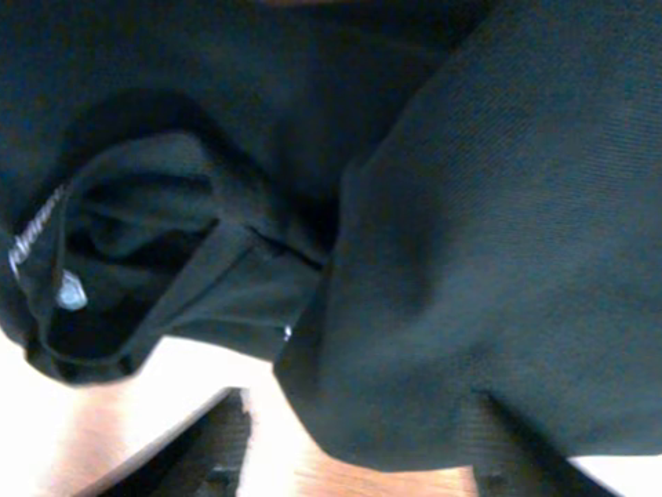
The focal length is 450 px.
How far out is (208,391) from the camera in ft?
0.897

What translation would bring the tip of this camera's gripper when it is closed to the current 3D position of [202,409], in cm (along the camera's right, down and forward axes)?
(-8.5, 6.6, 18.8)

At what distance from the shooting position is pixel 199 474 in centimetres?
6.5

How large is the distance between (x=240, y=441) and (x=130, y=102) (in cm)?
15.0

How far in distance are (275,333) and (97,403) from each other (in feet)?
0.572

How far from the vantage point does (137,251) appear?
207mm

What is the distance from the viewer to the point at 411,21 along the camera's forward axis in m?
0.147

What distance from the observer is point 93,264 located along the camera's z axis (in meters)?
0.206

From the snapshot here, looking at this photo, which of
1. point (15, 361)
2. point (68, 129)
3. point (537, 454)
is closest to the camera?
point (537, 454)

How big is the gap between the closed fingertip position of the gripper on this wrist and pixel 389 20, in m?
0.124

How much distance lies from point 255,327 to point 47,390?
0.664 feet

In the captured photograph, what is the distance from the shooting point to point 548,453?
0.063 m

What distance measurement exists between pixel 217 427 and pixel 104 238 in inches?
6.16

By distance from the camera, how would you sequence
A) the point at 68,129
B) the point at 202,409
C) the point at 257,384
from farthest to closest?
the point at 202,409 > the point at 257,384 > the point at 68,129

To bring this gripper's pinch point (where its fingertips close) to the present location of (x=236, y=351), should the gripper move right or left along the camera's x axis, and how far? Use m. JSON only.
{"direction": "left", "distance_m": 0.053}

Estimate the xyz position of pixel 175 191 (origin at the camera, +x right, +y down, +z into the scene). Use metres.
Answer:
(-0.063, -0.023, 0.186)

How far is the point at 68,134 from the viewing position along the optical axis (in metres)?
0.195

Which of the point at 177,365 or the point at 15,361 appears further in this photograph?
the point at 15,361

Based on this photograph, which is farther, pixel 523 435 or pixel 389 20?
pixel 389 20

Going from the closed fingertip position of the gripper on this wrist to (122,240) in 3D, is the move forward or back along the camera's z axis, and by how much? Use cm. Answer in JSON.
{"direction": "forward", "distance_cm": 10.8}

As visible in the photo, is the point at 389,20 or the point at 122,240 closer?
the point at 389,20

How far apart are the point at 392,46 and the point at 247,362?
0.180 metres

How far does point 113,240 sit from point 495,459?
0.603 feet

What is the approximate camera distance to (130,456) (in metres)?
0.331

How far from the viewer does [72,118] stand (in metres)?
0.193

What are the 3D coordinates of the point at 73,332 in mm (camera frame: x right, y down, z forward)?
(-120, 39, 215)

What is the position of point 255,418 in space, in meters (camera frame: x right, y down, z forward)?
(-0.045, 0.102, 0.272)
